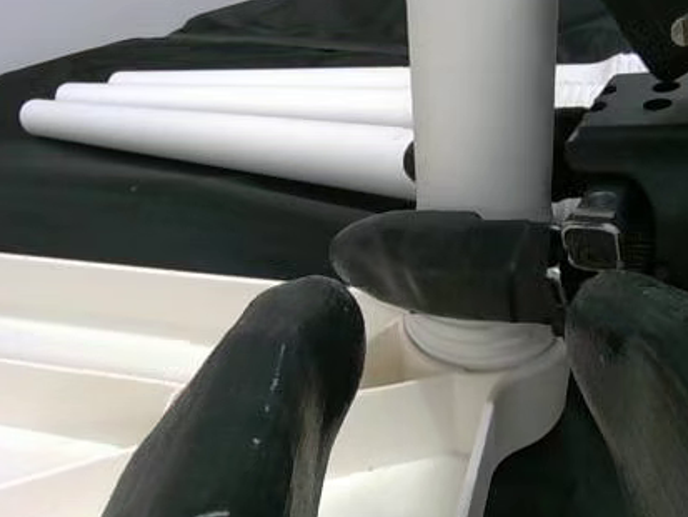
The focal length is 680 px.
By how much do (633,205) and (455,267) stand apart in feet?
0.132

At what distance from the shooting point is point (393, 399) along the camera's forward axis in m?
0.184

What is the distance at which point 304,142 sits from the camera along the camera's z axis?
12.69 inches

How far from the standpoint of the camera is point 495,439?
0.184 m

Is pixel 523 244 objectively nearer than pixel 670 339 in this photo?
No

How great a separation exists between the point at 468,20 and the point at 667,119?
0.150 feet

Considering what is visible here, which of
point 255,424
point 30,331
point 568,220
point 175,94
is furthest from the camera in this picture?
point 175,94

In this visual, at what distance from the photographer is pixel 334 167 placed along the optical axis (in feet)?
1.020

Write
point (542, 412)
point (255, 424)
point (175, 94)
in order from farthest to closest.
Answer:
point (175, 94)
point (542, 412)
point (255, 424)

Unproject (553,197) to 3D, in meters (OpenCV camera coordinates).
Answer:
(0.052, -0.015, 0.166)

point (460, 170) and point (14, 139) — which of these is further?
point (14, 139)

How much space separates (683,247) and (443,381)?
7.2 cm

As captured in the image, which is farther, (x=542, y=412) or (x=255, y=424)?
(x=542, y=412)

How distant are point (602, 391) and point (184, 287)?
16.7cm

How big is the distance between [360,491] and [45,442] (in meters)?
0.108

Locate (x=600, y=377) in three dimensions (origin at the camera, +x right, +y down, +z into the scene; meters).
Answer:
(0.033, 0.015, 0.086)

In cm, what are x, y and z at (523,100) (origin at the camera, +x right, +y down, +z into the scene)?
(4.0, -3.5, 14.9)

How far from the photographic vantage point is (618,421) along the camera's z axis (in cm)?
8.0

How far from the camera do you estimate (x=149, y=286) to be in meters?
0.232

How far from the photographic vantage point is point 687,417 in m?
0.062

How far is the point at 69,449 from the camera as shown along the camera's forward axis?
22.7cm

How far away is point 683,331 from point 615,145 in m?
0.077

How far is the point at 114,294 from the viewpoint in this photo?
23.9 cm
